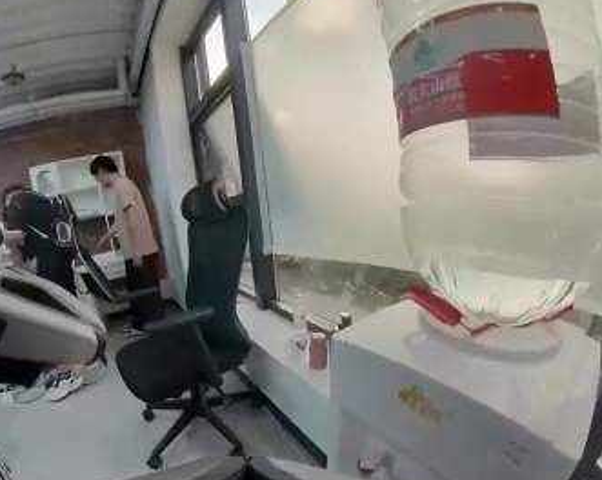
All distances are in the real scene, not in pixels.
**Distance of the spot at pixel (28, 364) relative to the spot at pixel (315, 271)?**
1.40 metres

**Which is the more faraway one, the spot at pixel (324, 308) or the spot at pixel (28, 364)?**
the spot at pixel (324, 308)

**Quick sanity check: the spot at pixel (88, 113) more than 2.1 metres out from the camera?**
yes

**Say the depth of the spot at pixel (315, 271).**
1.48 metres

